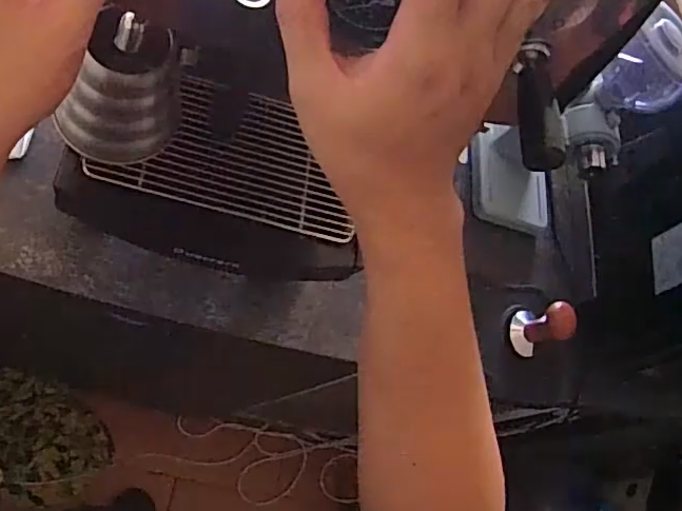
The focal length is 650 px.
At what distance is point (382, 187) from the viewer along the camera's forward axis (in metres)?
0.275

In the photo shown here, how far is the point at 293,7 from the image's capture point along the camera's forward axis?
0.825 feet

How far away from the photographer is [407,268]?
0.297 meters

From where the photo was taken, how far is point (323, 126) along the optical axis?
26.8cm

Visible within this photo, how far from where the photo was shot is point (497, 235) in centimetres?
83.7

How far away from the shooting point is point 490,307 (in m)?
0.803

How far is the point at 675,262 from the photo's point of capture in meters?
0.701

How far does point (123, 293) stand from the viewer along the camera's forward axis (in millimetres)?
616
